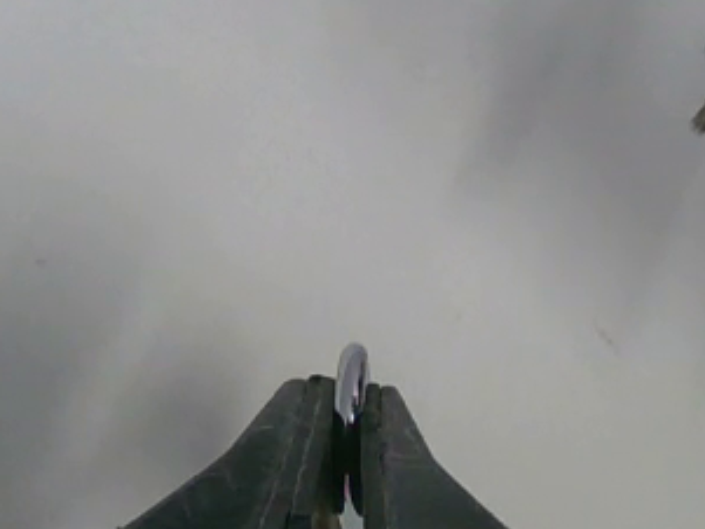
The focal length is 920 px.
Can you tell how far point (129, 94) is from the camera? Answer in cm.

24.5 cm

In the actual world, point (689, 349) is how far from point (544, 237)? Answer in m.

0.078 m

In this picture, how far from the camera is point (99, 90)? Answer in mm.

241 mm

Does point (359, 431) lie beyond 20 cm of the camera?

no

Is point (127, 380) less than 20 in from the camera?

yes

